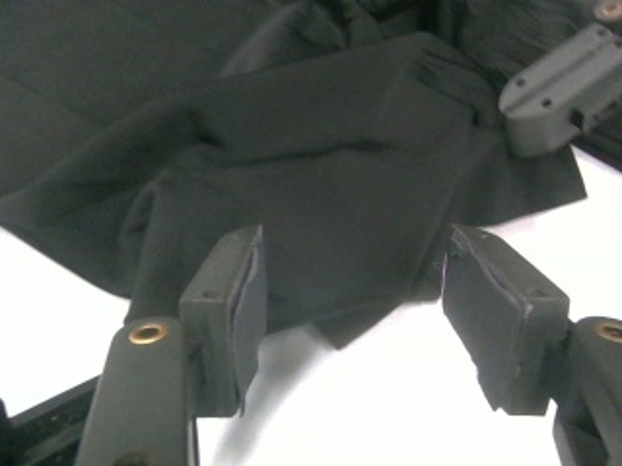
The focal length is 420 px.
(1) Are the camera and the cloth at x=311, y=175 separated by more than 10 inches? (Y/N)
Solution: N.
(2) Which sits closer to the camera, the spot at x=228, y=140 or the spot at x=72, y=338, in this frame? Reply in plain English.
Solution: It's the spot at x=72, y=338.
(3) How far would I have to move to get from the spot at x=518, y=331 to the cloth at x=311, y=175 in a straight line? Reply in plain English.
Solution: Close to 4.2 inches.
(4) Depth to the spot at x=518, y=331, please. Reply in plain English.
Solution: Roughly 2.7 inches.
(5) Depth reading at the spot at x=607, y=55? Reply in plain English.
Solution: It's about 4.9 inches away.
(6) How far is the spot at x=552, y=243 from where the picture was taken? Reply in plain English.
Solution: About 7.3 inches.
